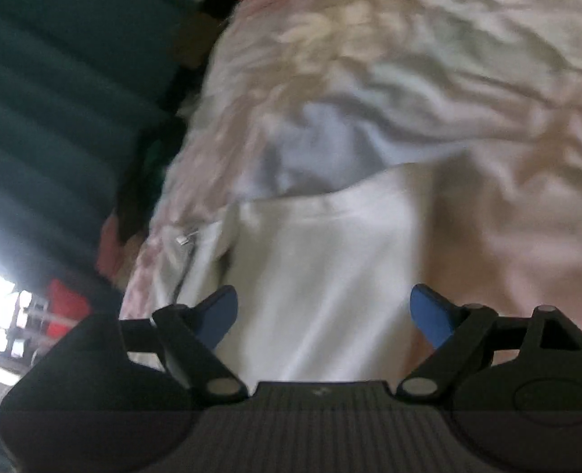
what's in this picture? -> A dark two-fingered gripper is over a pale cloth lying on rumpled, patterned pastel fabric, with a blurry dark background on the left.
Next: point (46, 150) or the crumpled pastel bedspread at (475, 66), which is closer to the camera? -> The crumpled pastel bedspread at (475, 66).
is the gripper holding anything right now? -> No visible grip on anything
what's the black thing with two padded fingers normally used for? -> It's used to grasp and move objects.
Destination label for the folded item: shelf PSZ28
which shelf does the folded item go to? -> Shelf PSZ28
